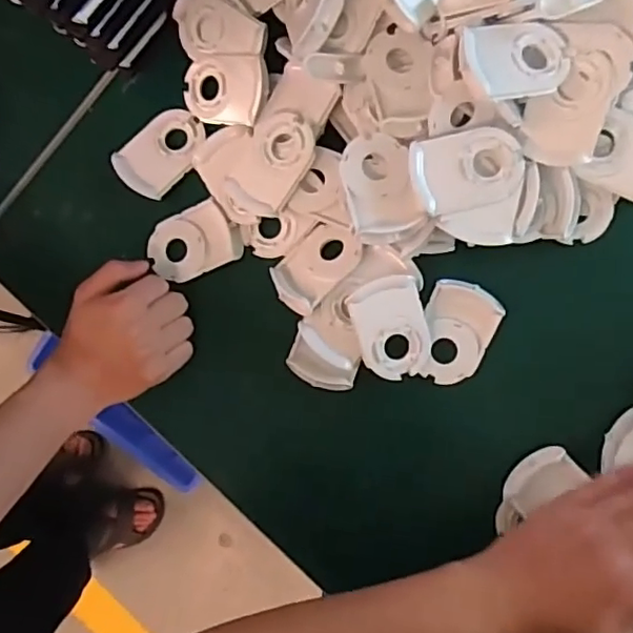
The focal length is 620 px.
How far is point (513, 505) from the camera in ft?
1.589

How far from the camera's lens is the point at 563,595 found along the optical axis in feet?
1.278

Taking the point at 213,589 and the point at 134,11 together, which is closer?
the point at 134,11

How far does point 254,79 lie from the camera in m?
0.519

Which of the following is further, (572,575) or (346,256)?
(346,256)

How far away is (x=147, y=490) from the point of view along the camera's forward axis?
1.416 metres

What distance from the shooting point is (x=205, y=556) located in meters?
1.429

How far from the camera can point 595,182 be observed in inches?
18.77

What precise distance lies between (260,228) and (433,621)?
0.331m

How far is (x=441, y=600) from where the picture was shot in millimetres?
404

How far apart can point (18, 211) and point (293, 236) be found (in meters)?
0.264

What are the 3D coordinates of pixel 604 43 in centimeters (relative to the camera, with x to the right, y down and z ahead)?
(21.1, -20.0, 45.2)

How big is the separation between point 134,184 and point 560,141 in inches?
13.87

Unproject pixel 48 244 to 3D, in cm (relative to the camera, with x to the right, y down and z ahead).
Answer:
(-24.6, -6.6, 56.6)

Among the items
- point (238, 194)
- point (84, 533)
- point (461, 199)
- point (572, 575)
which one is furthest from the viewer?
point (84, 533)

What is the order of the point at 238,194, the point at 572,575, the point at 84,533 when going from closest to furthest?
the point at 572,575, the point at 238,194, the point at 84,533

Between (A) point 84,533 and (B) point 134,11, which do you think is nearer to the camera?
(B) point 134,11

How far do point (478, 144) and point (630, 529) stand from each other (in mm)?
285

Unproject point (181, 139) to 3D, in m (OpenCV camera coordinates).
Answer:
(-0.122, -0.159, 0.554)

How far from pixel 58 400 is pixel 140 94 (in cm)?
28.4

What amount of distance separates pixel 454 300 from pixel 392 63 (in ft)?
0.650

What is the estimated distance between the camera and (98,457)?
141.3cm

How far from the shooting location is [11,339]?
60.05 inches
